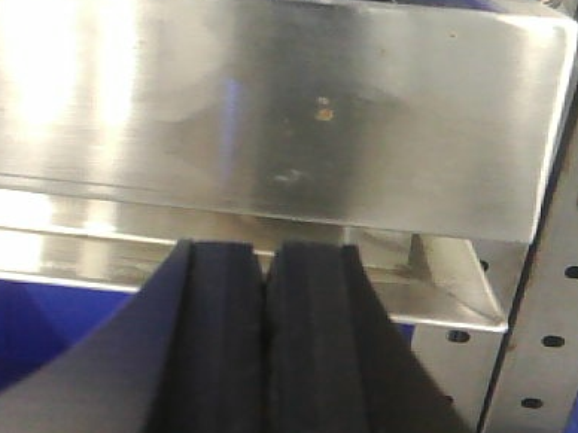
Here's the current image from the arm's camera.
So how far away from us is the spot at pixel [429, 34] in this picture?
21.4 cm.
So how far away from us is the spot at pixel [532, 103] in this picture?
22.3 cm.
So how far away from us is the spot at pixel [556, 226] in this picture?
40.1 cm.
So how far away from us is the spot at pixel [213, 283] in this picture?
10.7 cm.
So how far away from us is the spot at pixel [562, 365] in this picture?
44.7 cm.
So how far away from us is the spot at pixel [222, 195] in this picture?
23.7 cm.
